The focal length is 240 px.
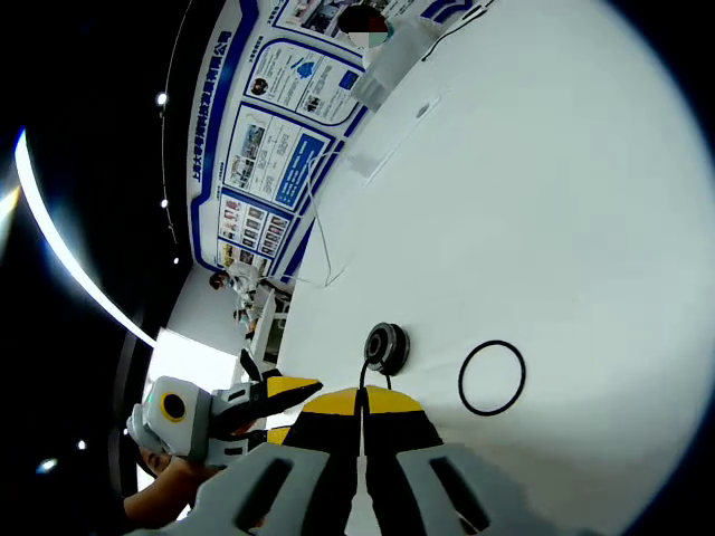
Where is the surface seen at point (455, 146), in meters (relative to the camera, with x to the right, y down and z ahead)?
(0.105, -0.146, 0.222)

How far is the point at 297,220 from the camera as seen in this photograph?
9.676ft

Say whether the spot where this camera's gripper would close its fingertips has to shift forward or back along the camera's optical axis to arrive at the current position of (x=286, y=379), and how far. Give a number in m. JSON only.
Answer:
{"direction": "forward", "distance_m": 0.047}

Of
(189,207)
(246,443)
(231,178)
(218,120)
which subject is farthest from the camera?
(189,207)

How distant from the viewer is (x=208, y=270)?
3921mm

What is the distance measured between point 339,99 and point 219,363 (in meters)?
4.133

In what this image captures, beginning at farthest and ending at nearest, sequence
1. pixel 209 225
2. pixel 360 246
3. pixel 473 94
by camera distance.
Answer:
1. pixel 209 225
2. pixel 360 246
3. pixel 473 94

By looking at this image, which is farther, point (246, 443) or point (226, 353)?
point (226, 353)

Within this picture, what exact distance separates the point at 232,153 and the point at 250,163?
0.835ft

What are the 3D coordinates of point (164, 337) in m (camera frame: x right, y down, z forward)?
(-3.449, 1.073, 2.962)

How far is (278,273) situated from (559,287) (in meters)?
4.190

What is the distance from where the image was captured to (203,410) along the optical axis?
0.158 meters

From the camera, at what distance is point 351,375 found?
0.247 metres

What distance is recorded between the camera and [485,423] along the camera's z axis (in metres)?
0.097

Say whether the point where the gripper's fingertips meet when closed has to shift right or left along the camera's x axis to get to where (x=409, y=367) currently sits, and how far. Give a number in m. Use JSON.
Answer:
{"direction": "right", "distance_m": 0.033}

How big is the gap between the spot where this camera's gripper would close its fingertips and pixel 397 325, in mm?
73

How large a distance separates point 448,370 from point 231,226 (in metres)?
3.599

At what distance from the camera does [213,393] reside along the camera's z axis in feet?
0.607

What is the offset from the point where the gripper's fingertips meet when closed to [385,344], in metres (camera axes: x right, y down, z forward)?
(0.015, -0.008, 0.054)

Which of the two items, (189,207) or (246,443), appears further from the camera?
(189,207)

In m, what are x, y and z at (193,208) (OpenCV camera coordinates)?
(-2.472, -1.004, 2.732)

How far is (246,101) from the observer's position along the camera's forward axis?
1.587m

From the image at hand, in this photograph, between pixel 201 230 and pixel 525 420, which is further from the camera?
pixel 201 230

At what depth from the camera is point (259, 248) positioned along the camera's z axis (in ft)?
11.348

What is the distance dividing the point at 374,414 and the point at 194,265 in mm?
5004

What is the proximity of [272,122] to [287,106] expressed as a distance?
0.775 ft

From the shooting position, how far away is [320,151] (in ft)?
6.967
